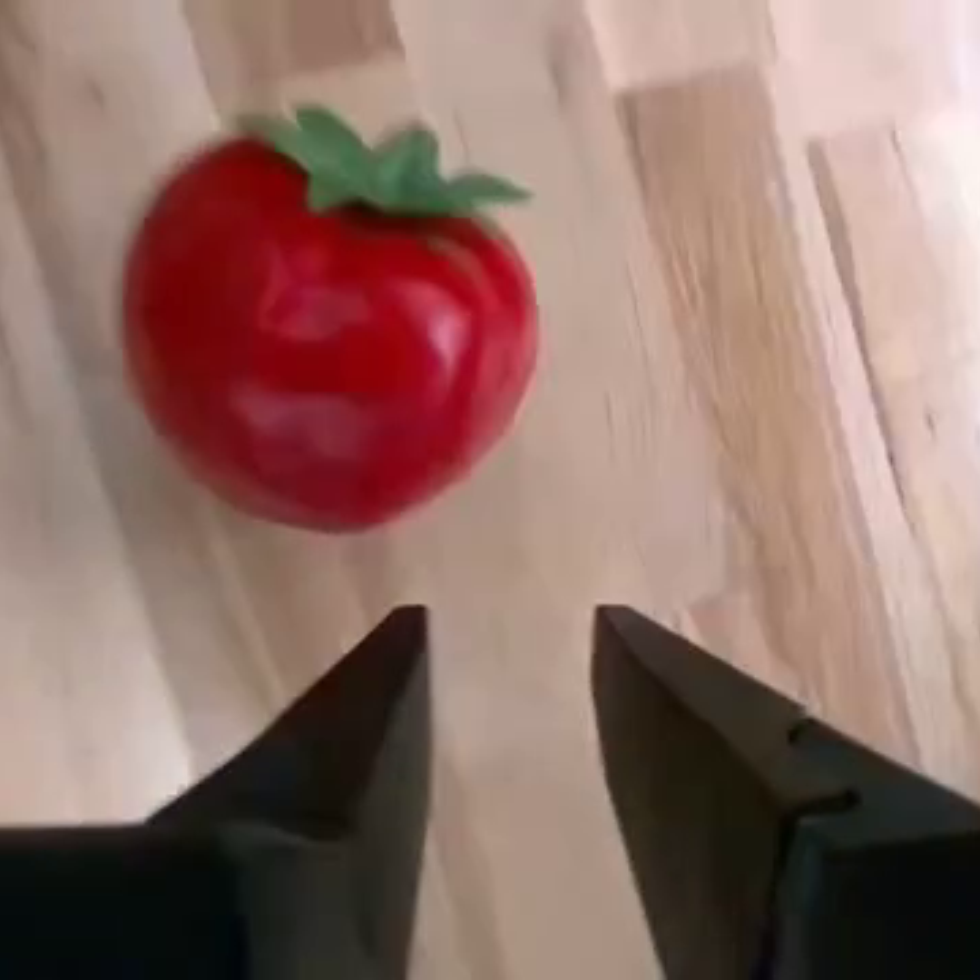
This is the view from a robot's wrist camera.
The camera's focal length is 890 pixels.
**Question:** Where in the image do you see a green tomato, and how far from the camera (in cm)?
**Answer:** Not in view.

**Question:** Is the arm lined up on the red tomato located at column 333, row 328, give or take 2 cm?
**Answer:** No.

